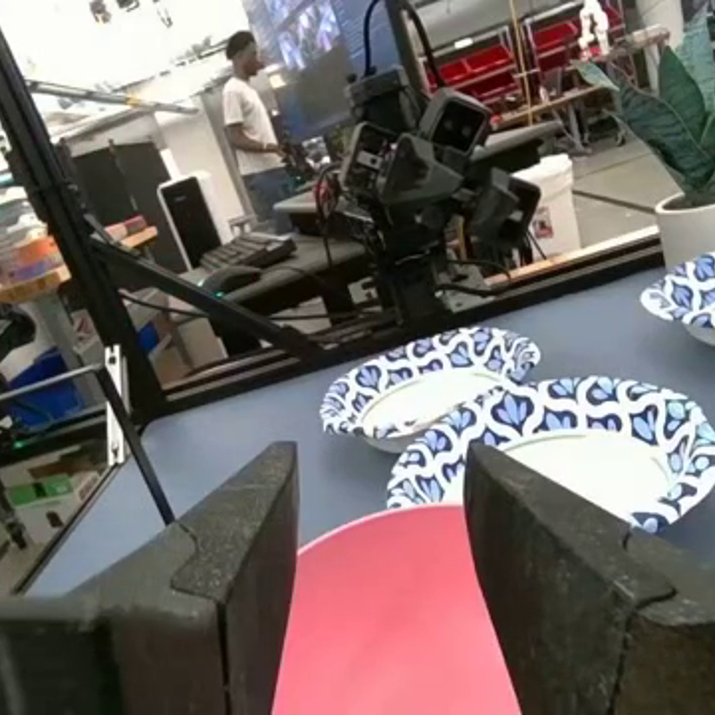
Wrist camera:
If I want the jaws centered on the pink bowl at x=398, y=594 vertically in the wrist view, how far up or down do I go?
down 15.7 centimetres
Give the along-axis distance from the fingertip plane to the pink bowl at x=398, y=594.
15.1 centimetres
Give the horizontal offset in the image from the fingertips to the pink bowl at x=398, y=594.
right 2.5 centimetres
